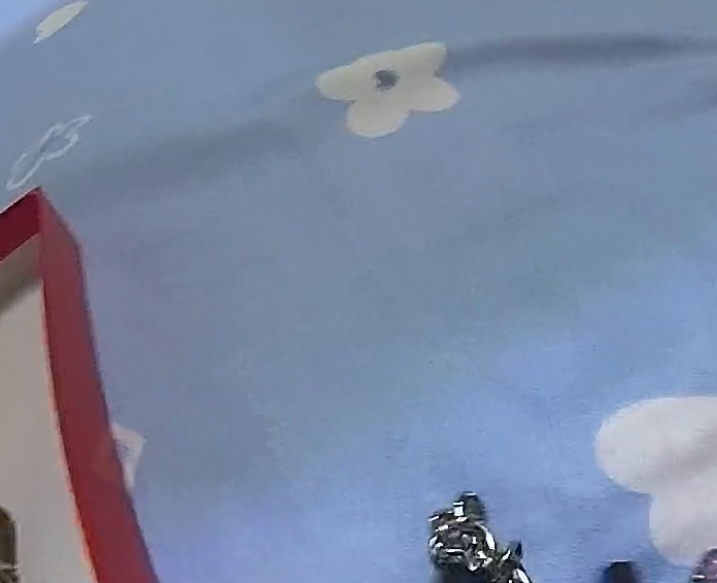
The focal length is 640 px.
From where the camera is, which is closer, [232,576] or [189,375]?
[232,576]

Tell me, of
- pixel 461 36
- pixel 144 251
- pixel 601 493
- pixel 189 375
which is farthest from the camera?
pixel 461 36

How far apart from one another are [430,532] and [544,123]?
0.12 metres

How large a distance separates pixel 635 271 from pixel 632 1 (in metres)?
0.13

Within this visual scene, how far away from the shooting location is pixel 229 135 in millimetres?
204

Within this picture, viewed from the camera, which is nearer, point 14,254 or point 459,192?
point 459,192

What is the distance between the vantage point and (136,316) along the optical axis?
16.9 cm

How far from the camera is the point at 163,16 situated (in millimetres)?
278

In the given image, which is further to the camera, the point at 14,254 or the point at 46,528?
the point at 14,254

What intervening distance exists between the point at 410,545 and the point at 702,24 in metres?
0.20

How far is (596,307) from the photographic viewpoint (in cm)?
13.4

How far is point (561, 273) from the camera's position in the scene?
0.14 m

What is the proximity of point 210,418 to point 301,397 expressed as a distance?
0.02m

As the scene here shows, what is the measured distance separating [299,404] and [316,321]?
21 millimetres

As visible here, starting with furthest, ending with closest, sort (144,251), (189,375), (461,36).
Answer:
(461,36), (144,251), (189,375)

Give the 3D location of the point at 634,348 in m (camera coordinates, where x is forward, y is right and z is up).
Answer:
(0.126, 0.058, -0.011)

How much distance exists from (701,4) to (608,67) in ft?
0.21

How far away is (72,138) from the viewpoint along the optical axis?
23.6 centimetres

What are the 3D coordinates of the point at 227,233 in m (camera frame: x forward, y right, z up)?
(0.177, -0.037, 0.017)

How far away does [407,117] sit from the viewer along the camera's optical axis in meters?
0.19

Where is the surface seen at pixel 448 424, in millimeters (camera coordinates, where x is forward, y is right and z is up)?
(127, 18, -27)

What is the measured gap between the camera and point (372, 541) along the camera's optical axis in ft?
0.38

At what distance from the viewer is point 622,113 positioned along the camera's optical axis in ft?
0.56
